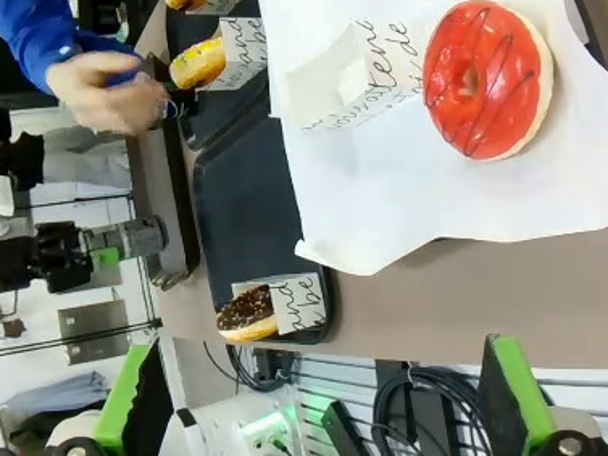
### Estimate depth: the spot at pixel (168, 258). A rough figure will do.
about 41 inches

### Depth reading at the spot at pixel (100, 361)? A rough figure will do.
about 163 inches

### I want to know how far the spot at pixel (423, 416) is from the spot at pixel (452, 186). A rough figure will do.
about 17 inches

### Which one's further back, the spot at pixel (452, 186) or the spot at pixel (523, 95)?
the spot at pixel (452, 186)

